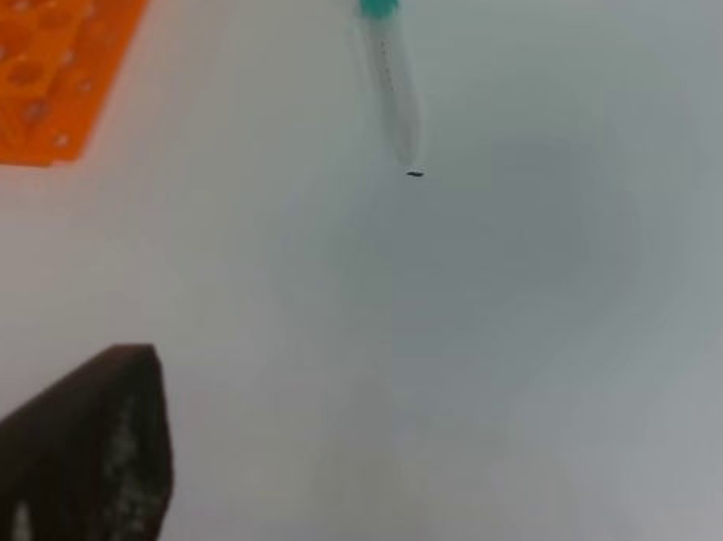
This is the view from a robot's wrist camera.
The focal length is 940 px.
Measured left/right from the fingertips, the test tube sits 2.2 inches to the left.
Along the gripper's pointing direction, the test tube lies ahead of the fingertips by 15.8 inches.
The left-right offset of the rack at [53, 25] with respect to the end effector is 8.5 inches to the left.
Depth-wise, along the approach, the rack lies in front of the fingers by 14.2 inches.
